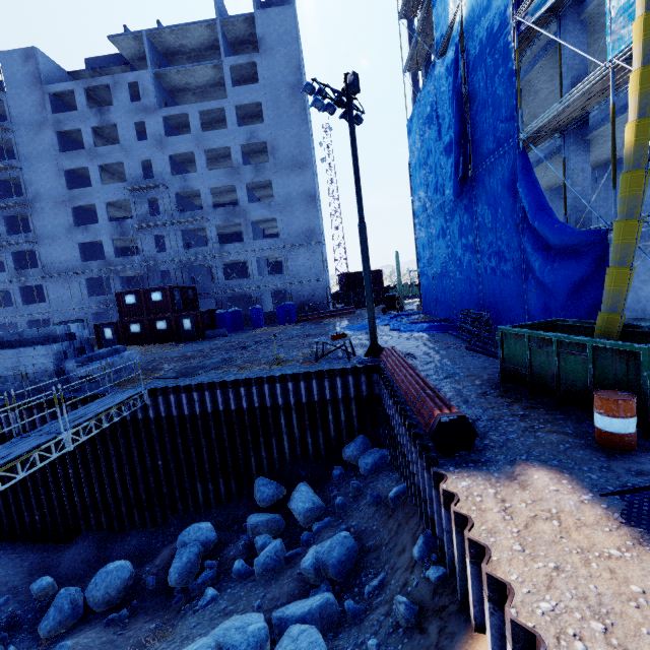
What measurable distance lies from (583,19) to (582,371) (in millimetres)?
13051

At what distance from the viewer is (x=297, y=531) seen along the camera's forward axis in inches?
437

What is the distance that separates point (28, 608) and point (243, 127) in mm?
39146

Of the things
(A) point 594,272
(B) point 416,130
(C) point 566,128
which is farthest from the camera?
(B) point 416,130

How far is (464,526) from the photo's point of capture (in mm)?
4457

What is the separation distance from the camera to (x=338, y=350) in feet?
55.6

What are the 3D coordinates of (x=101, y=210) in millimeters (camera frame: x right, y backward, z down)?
(-25108, -36438, -12810)

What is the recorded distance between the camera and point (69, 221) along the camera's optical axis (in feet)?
120

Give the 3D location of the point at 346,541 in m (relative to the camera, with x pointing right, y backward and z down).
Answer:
(0.55, -8.26, 5.51)

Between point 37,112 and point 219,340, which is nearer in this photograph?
point 219,340

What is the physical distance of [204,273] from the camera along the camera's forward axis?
4278 cm

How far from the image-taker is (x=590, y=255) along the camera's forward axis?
362 inches

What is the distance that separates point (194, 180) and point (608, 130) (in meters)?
35.6

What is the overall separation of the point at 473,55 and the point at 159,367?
72.2 ft

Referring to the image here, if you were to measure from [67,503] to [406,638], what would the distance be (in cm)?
1601

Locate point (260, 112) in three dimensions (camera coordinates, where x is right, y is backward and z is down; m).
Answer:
(-7.43, -37.44, -24.51)

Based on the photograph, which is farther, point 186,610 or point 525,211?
point 525,211

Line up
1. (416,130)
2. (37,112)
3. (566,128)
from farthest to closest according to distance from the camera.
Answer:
1. (37,112)
2. (416,130)
3. (566,128)

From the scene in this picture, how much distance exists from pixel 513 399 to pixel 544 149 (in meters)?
18.7

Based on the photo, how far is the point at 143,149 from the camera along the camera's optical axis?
35.5m

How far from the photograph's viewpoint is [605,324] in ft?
23.6

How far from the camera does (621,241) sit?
699cm
